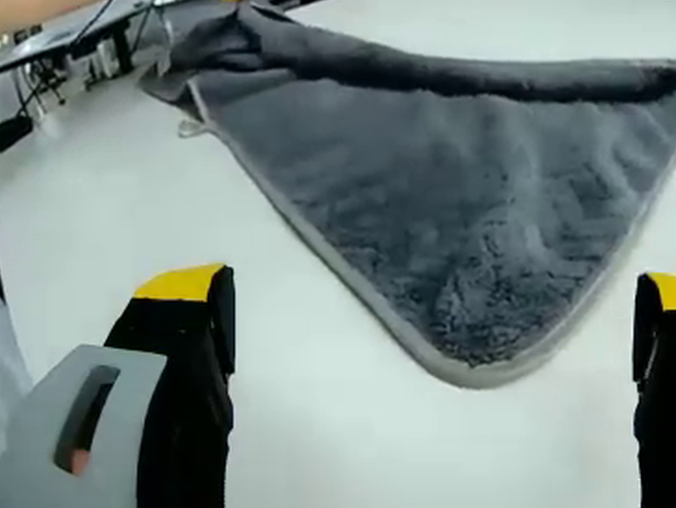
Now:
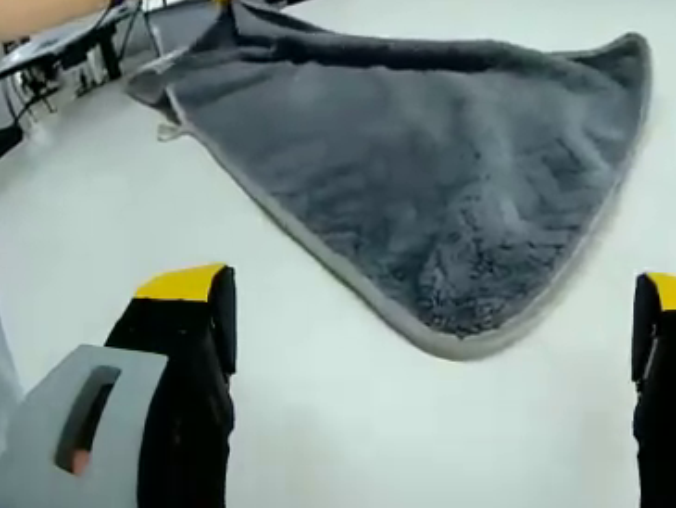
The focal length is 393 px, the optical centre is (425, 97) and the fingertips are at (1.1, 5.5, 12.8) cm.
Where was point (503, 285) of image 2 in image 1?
[519, 314]
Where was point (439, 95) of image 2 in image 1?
[469, 108]
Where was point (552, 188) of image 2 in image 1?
[577, 214]
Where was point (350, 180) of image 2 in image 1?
[373, 193]
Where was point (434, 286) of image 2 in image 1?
[449, 311]
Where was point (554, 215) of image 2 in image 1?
[577, 243]
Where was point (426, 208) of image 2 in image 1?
[448, 229]
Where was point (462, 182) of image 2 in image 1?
[486, 205]
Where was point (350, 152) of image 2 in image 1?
[374, 163]
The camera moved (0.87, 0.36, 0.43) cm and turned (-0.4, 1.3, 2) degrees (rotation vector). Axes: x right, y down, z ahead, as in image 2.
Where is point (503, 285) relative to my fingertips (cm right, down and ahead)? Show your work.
Same point in image 1: (519, 314)
Lens distortion: too large to triangulate
Estimated depth ~ 14.8 cm
Right of the camera ~ 3.2 cm
Down from the camera ~ 7.8 cm
Offset = (right, down, depth) - fingertips = (3.2, 7.8, 14.8) - (1.1, 5.5, 12.8) = (2.1, 2.3, 2.0) cm
Is that point where the fingertips would close? no
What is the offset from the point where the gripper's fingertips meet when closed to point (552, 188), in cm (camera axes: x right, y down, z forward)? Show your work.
Same point in image 1: (577, 214)
Lens distortion: too large to triangulate
Estimated depth ~ 20.1 cm
Right of the camera ~ 6.9 cm
Down from the camera ~ 4.9 cm
Offset = (right, down, depth) - fingertips = (6.9, 4.9, 20.1) - (1.1, 5.5, 12.8) = (5.8, -0.6, 7.3) cm
Is that point where the fingertips would close? no
